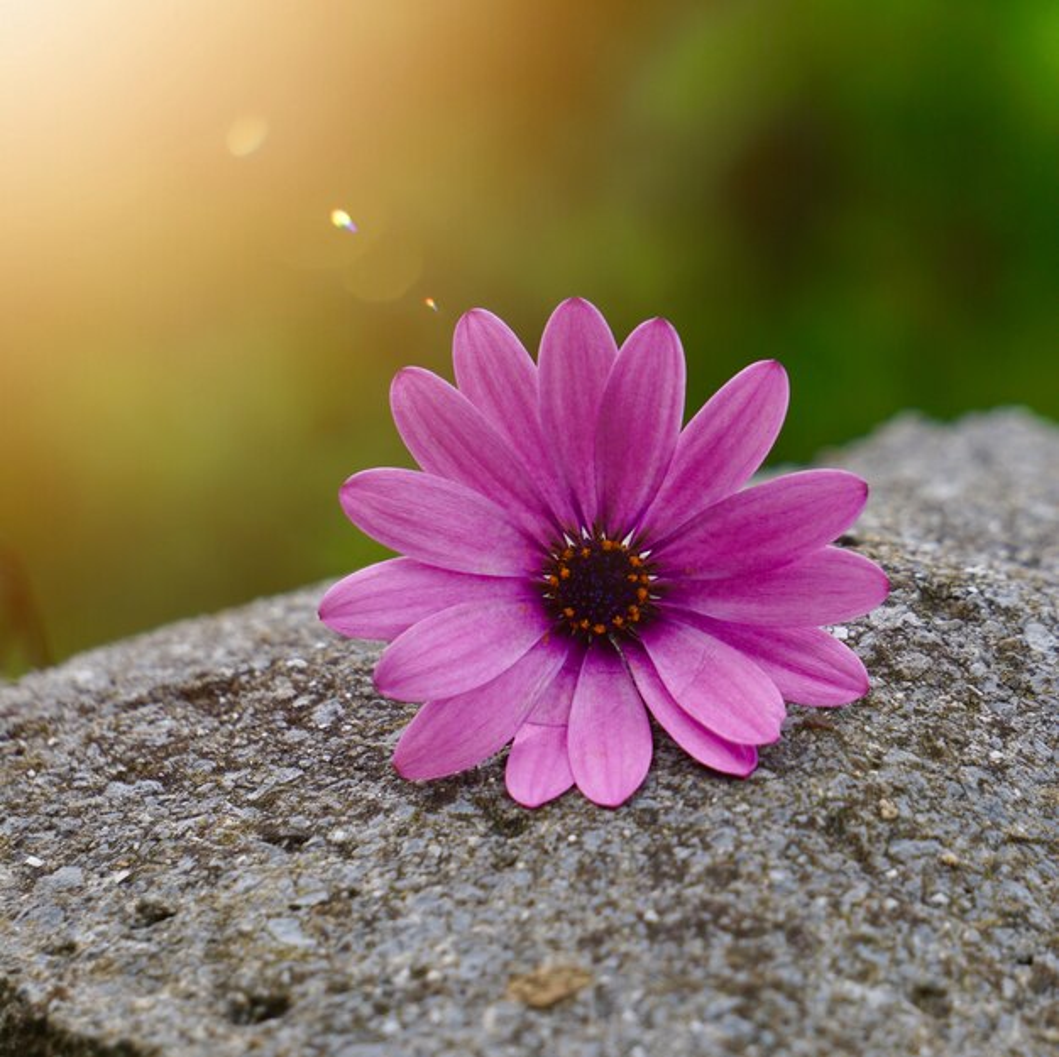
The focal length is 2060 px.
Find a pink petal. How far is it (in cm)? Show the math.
Position in the image: (576, 394)
Endpoints: (574, 298), (576, 526)
Span in pixels = √((576 - 574)² + (526 - 298)²) = 228 px
True span ≈ 2.5 cm
Distance = focal length × true span / span in pixels = 2060 × 2.5 / 228 = 22.6 cm
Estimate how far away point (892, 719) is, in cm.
22.0
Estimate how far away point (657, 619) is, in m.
0.224
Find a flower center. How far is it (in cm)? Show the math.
Position in the image: (598, 586)
Endpoints: (543, 572), (653, 601)
Span in pixels = √((653 - 543)² + (601 - 572)²) = 114 px
True span ≈ 1.2 cm
Distance = focal length × true span / span in pixels = 2060 × 1.2 / 114 = 21.7 cm
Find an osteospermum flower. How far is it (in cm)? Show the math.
Position in the image: (599, 564)
Endpoints: (345, 508), (868, 609)
Span in pixels = √((868 - 345)² + (609 - 508)²) = 533 px
True span ≈ 5.7 cm
Distance = focal length × true span / span in pixels = 2060 × 5.7 / 533 = 22.0 cm
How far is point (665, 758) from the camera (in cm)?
21.6
